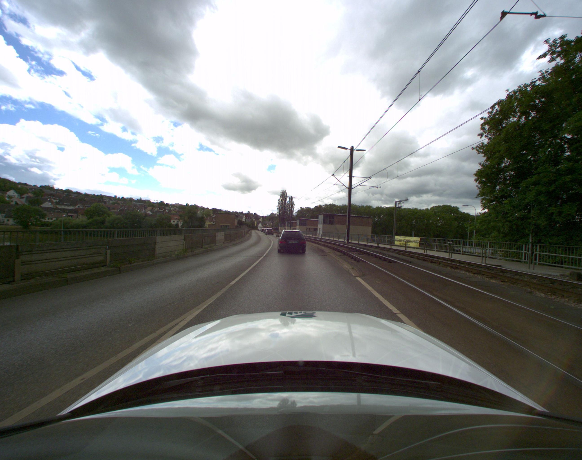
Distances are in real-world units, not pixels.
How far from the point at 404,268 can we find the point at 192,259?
907 cm

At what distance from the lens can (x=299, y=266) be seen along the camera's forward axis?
28.6ft

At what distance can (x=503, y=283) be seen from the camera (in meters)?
6.96

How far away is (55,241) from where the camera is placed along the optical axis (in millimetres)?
7190

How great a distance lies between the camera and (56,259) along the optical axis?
5.97m

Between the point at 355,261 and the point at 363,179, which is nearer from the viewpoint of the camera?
the point at 355,261

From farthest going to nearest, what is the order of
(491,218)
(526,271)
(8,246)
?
(491,218)
(526,271)
(8,246)

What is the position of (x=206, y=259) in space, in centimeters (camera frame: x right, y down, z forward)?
(-417, 143, 1019)

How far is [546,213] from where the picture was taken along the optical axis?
1179 cm

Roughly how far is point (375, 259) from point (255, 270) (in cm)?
637

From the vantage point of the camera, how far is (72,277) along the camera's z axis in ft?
19.5

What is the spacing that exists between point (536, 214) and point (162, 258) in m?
19.8

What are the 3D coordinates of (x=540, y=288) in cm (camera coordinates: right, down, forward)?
(742, 177, 658)

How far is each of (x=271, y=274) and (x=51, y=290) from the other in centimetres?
554

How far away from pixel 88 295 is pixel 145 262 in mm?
3488

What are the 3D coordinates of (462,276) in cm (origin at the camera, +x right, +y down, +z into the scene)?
(525, 149, 682)

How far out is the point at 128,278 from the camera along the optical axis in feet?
21.8

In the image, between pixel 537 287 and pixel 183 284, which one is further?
pixel 537 287

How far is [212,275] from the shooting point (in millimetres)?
7055

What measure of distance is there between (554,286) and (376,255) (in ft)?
21.7

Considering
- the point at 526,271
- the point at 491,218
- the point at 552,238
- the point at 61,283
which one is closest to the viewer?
the point at 61,283

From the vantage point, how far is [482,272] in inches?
341

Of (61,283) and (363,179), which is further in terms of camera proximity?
(363,179)
